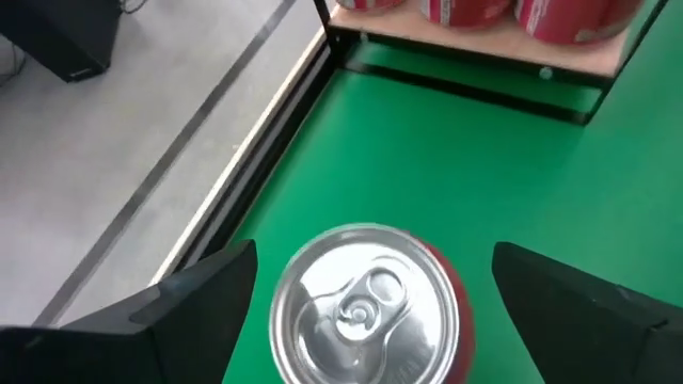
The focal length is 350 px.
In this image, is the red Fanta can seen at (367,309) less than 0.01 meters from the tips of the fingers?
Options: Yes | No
No
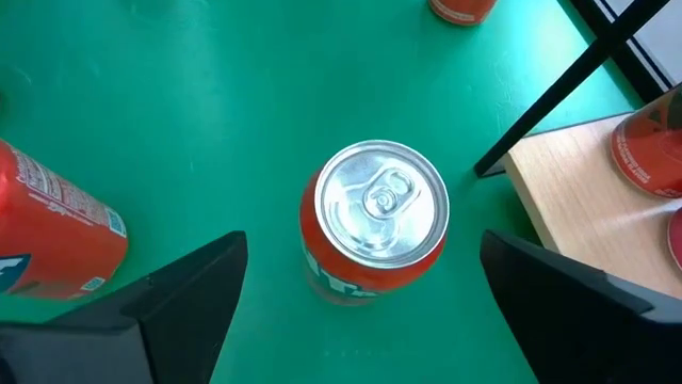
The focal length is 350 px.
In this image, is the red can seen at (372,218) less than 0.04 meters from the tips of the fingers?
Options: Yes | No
Yes
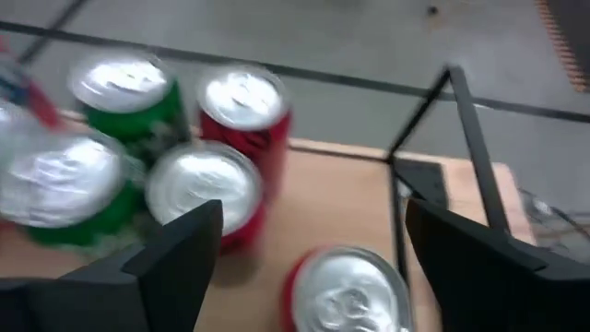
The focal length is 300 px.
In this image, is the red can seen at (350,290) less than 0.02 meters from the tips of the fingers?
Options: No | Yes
No
